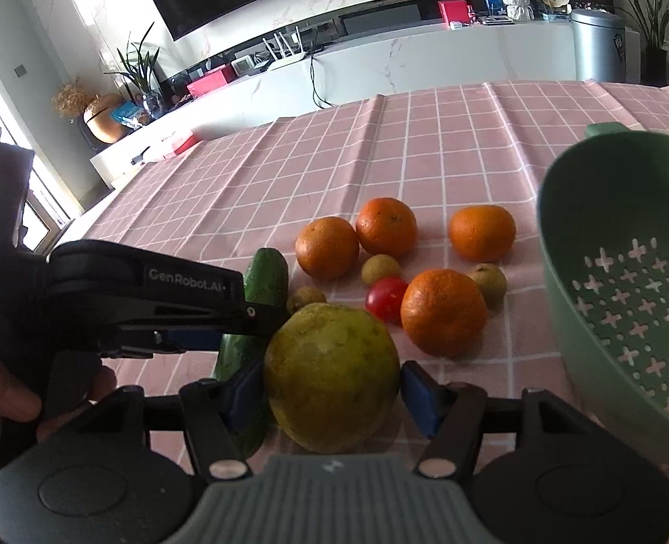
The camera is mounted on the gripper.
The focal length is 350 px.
depth check: the surface at x=353, y=302 beyond the surface at x=419, y=375? Answer: yep
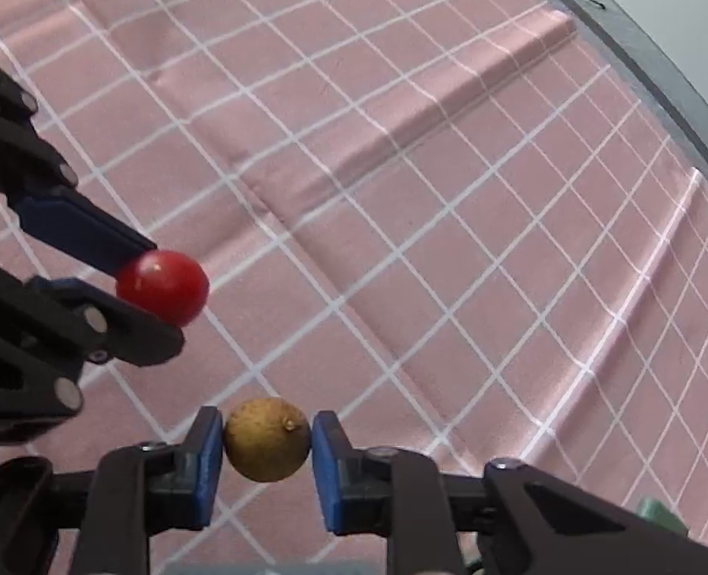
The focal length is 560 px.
depth check: the surface at x=311, y=329 beyond the surface at x=562, y=318? Answer: nope
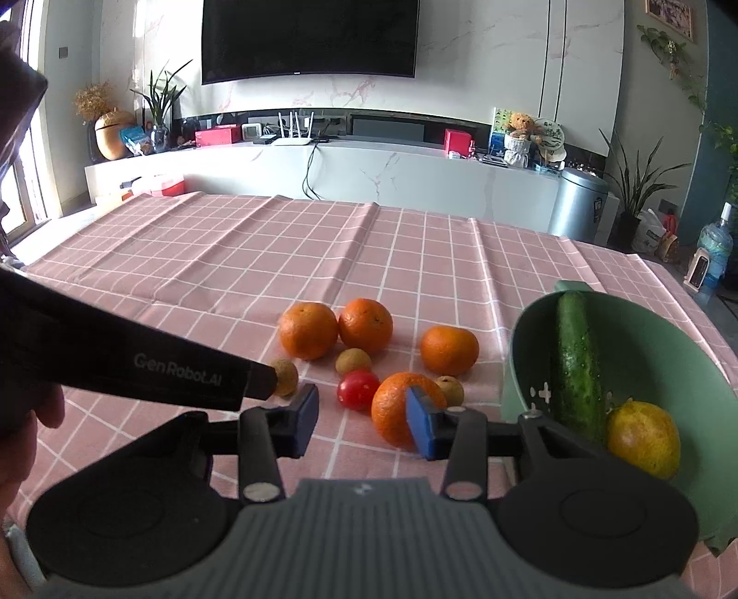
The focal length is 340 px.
depth check: the surface at x=157, y=312 beyond the surface at x=363, y=442? Answer: yep
